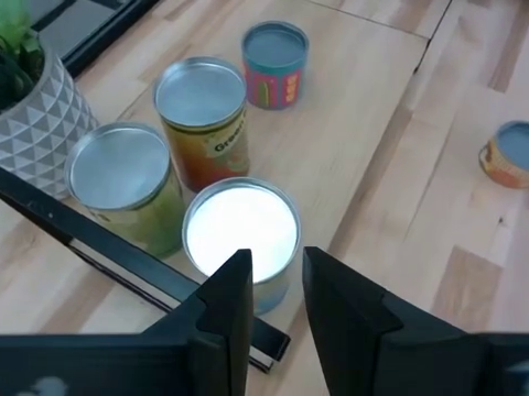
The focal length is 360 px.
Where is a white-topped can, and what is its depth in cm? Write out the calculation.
Position in the image: (241, 216)
Edge pixels: (195, 197), (288, 266)
Apparent span = √((288 - 195)² + (266 - 197)²) = 116 px
Actual span ≈ 6.9 cm
Depth = focal length × actual span / apparent span = 360 × 6.9 / 116 = 21.4 cm
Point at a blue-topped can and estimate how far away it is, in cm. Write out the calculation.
Position in the image: (276, 42)
Edge pixels: (245, 65), (304, 65)
Apparent span = 304 - 245 = 59 px
Actual span ≈ 5.6 cm
Depth = focal length × actual span / apparent span = 360 × 5.6 / 59 = 34.2 cm
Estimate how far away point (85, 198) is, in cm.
22.3
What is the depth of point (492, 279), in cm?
33.1
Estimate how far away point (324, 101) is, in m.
0.381
